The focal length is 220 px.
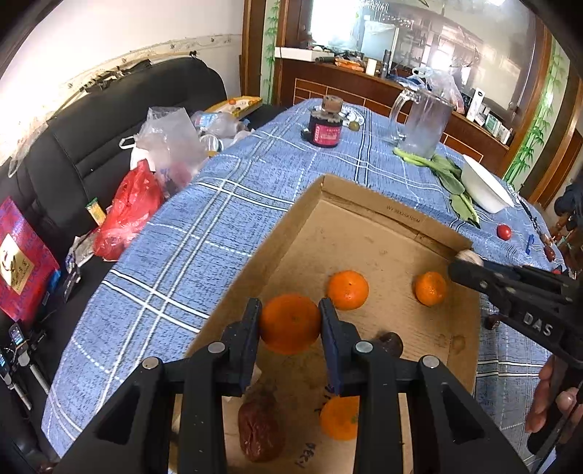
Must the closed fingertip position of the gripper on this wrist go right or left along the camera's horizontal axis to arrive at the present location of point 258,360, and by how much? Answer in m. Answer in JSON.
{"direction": "left", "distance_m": 0.023}

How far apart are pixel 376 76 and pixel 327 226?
0.945 meters

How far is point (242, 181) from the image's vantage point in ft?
0.871

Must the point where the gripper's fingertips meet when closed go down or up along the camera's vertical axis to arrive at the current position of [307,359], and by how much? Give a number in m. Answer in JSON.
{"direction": "down", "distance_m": 0.052}

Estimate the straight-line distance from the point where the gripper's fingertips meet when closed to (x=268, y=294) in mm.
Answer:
59

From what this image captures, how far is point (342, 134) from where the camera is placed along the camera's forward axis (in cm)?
40.4

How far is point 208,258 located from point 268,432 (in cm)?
15.7

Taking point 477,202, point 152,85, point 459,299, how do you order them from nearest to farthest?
point 459,299 → point 477,202 → point 152,85

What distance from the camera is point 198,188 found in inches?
9.73

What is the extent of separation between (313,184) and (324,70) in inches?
37.07

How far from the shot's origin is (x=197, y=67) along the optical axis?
2.564ft

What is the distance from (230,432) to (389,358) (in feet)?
0.430

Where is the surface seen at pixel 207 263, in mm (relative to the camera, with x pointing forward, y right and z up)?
(199, -78, -17)

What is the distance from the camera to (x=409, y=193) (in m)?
0.300

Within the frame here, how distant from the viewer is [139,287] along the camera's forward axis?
165 millimetres

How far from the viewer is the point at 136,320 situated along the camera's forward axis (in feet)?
0.486

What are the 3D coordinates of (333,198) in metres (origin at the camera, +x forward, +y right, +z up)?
(0.259, 0.051, 0.056)

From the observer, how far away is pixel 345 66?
73.9 centimetres

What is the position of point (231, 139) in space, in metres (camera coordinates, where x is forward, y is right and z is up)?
(0.794, -0.232, 0.420)

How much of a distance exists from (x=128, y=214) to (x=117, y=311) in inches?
16.79

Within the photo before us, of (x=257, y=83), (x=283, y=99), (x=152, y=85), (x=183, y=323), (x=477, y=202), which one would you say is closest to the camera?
(x=183, y=323)

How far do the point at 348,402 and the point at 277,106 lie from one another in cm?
128.1

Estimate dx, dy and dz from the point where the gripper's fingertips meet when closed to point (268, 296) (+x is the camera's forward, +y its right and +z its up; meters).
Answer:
(0.055, -0.018, -0.008)

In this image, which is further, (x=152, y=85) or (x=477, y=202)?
(x=152, y=85)

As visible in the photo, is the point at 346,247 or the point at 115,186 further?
the point at 115,186

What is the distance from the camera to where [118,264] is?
17.7cm

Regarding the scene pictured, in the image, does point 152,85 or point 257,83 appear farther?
point 257,83
